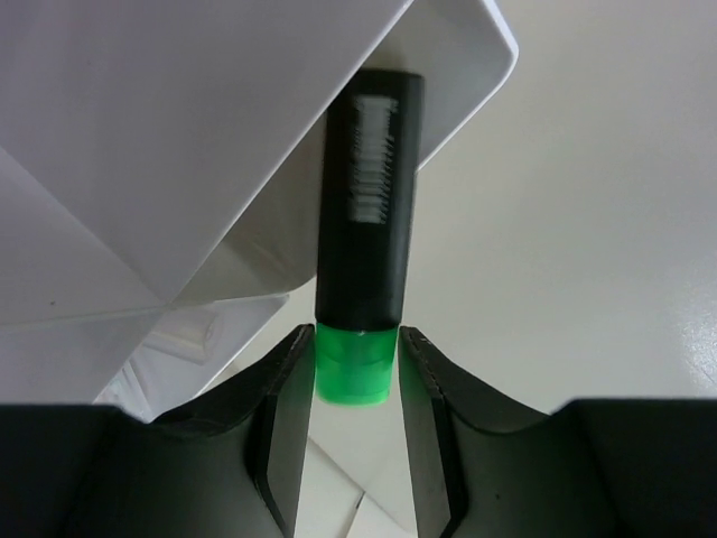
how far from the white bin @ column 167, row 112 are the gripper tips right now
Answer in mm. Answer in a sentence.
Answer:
The distance from the fingertips to the white bin @ column 167, row 112 is 89 millimetres.
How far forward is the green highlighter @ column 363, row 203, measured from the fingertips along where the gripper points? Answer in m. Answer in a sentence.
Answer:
In the gripper's forward direction, the gap from the tips to the green highlighter @ column 363, row 203 measures 0.005 metres.
